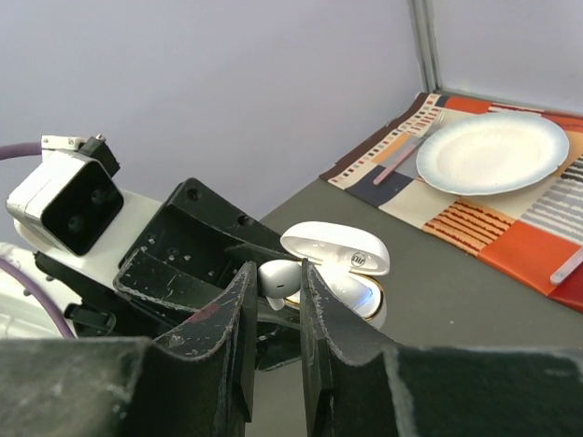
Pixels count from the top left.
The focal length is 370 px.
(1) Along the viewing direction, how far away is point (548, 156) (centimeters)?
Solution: ~51.9 centimeters
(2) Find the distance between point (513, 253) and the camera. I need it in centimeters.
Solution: ~46.5 centimeters
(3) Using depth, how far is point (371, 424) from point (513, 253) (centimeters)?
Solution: ~50.8 centimeters
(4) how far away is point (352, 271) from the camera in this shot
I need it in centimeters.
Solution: ~17.2 centimeters
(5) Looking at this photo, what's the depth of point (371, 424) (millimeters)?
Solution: ~38 millimeters
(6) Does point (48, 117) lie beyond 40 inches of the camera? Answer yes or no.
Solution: No
